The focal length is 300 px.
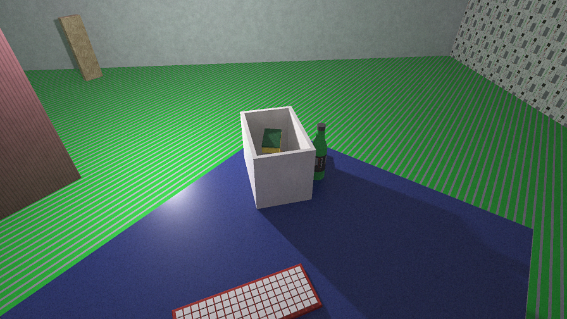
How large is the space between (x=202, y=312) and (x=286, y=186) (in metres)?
0.445

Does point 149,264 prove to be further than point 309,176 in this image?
No

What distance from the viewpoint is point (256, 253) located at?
898mm

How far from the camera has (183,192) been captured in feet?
3.615

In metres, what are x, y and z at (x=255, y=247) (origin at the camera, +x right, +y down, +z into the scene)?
(-0.086, 0.268, 0.915)

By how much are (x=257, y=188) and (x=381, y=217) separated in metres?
0.432

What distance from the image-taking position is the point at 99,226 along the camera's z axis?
1.766m

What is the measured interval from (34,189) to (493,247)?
95.23 inches

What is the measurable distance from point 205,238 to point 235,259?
0.125 m

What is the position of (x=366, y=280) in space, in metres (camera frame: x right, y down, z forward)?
(0.231, 0.336, 0.831)

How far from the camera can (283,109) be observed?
3.796ft

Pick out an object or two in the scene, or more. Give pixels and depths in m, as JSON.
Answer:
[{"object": "bottle", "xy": [320, 152], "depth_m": 1.075}, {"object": "keyboard", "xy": [259, 299], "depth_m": 0.770}, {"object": "sponge", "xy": [271, 140], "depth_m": 1.066}]

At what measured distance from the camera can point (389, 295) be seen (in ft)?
2.620

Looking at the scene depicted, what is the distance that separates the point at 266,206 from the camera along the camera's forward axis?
3.419ft

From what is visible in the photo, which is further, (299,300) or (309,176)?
(309,176)

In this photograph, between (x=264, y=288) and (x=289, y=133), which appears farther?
(x=289, y=133)

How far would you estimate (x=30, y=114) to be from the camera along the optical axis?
1722 mm

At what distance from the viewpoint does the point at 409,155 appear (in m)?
2.339
